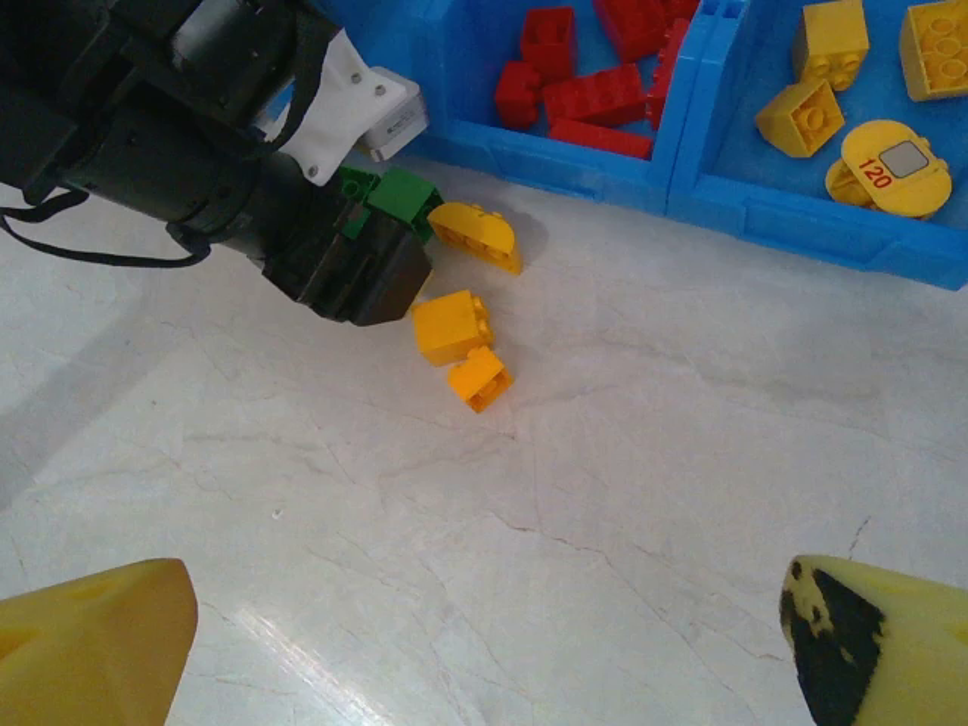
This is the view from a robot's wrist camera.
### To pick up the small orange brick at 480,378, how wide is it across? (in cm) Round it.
Just about 3 cm.

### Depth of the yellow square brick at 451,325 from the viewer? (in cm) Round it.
That's 36 cm.

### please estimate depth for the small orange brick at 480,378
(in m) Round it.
Roughly 0.34 m from the viewpoint.

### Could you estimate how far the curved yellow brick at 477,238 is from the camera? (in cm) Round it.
Approximately 37 cm.

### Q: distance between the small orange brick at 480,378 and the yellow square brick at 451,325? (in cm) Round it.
The distance is about 4 cm.

